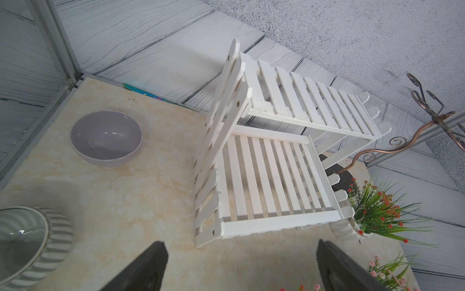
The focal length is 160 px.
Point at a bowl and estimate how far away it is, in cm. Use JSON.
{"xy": [105, 135], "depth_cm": 35.1}
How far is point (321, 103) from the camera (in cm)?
25.9
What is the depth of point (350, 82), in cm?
48.5
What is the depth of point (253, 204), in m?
0.294
